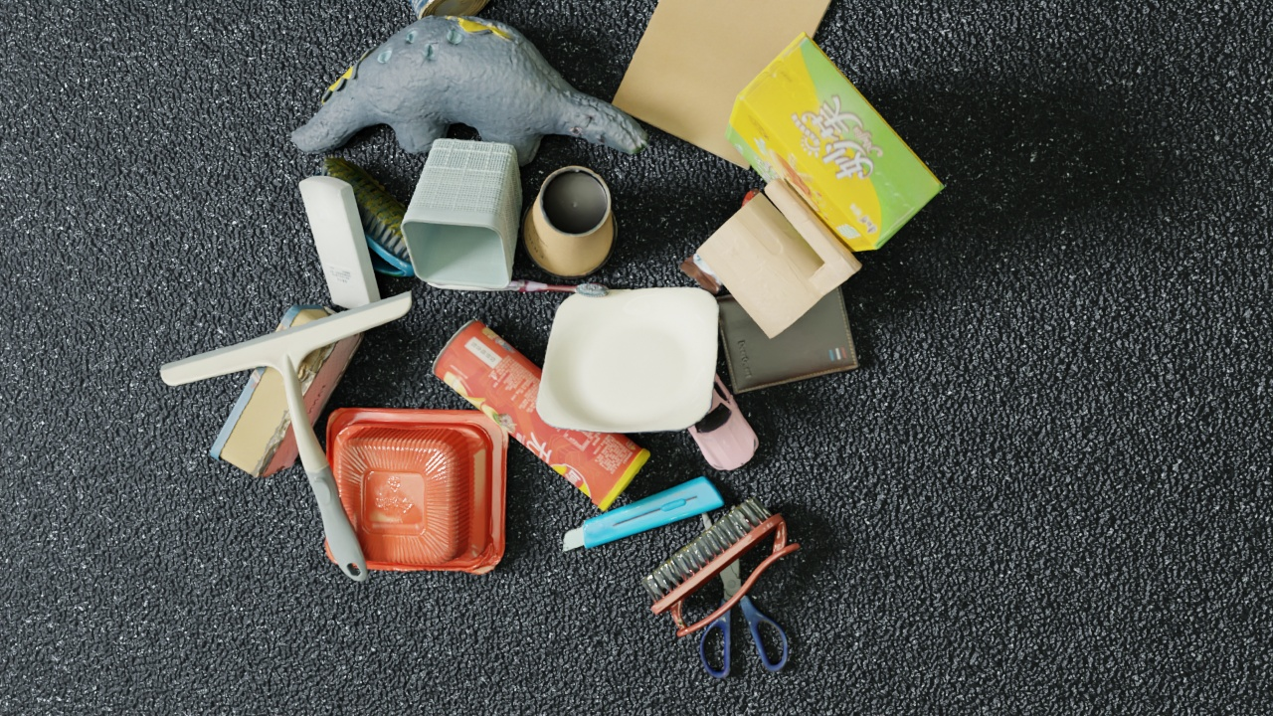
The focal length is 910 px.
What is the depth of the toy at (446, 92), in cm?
86.1
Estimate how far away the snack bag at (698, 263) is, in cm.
86.9
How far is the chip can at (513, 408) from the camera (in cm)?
87.3
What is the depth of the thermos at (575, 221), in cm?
83.4
